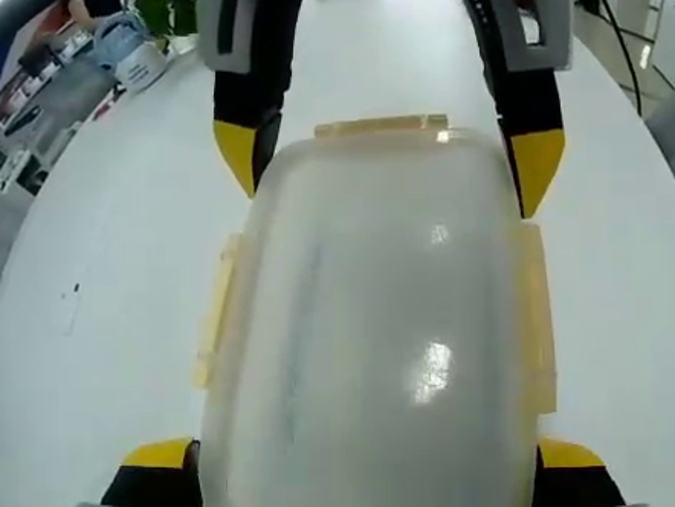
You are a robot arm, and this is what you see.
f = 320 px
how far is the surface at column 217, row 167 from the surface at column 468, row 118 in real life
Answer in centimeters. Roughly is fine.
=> ~22 cm.
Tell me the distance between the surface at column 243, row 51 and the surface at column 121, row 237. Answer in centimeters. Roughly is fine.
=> ~27 cm.
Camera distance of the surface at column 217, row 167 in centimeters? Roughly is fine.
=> ~28 cm.
